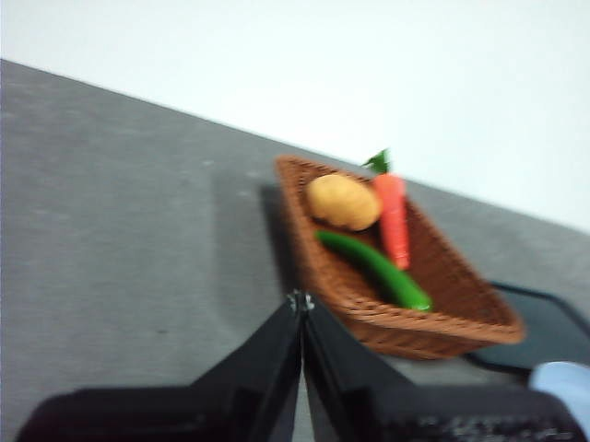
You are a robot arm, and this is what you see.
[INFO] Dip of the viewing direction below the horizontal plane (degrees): 26 degrees
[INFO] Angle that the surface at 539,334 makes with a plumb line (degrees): 89 degrees
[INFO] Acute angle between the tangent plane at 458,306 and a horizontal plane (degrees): 65 degrees
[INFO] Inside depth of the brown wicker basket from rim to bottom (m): 0.052 m
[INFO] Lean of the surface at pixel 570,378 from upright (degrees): 47 degrees
